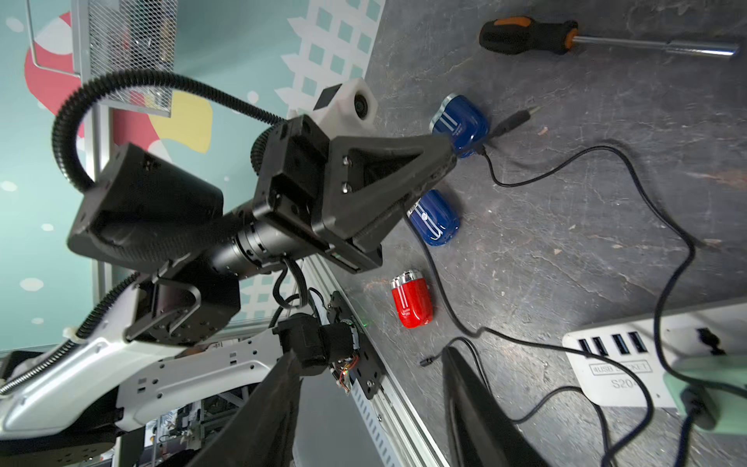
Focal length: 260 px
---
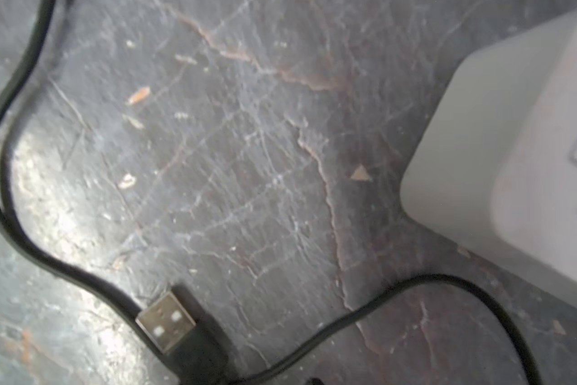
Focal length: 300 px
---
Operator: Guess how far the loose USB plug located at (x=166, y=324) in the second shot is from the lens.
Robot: about 9.3 cm
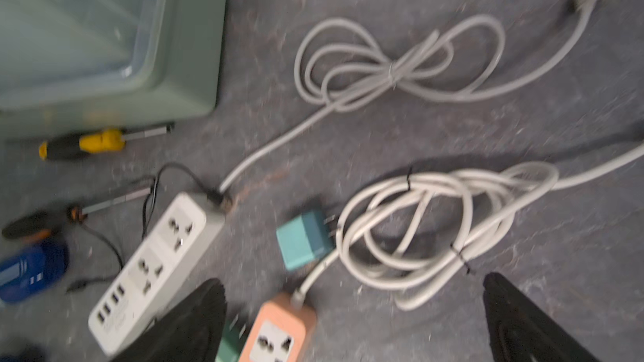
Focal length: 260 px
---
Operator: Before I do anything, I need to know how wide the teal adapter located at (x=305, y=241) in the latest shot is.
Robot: about 5.2 cm
